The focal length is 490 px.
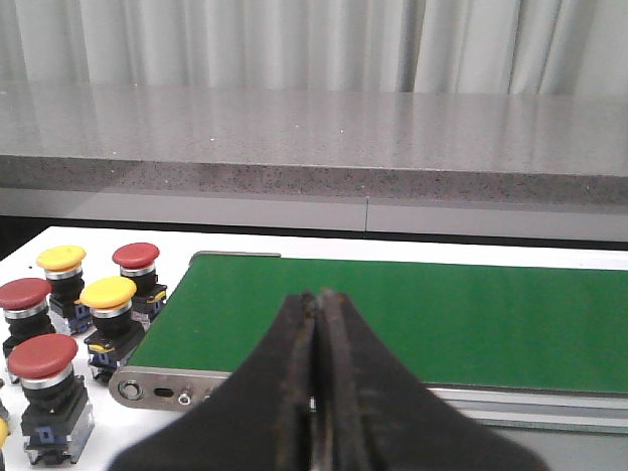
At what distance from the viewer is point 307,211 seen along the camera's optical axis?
62.8 cm

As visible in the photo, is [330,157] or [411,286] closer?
[411,286]

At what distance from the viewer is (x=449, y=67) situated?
40.90 inches

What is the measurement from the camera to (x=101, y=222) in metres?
0.66

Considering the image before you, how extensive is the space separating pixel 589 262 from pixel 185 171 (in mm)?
490

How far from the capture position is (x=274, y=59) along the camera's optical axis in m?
1.04

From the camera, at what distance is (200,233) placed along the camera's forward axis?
25.27 inches

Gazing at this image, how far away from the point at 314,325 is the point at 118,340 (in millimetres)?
321

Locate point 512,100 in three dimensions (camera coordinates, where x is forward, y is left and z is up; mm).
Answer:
(1008, -406, 277)

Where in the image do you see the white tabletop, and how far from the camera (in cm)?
(119,435), 34.8 cm

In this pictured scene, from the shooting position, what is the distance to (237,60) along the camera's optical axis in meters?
1.05

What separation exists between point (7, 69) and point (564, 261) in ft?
3.90

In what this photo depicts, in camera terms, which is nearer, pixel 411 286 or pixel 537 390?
pixel 537 390

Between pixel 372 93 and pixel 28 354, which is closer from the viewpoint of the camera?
pixel 28 354

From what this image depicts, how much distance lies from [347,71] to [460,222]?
54.2 cm

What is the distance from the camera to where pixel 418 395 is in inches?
2.75

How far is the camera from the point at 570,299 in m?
0.38

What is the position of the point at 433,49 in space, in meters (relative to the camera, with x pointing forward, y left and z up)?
(1.007, -0.244, 0.381)
